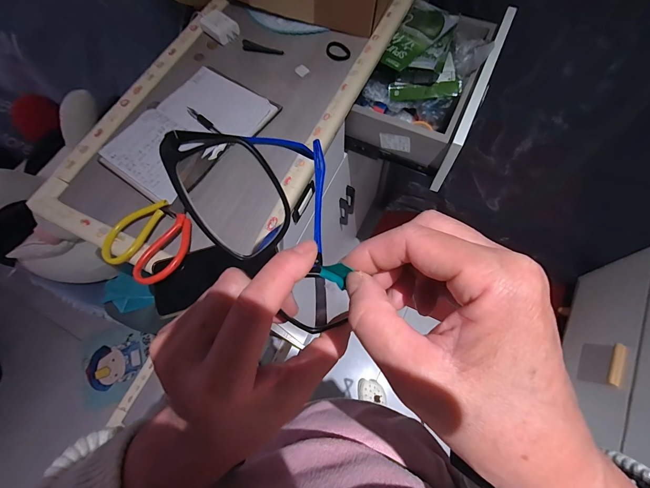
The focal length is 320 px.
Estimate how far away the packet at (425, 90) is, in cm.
65.4
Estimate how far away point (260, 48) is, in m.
0.60
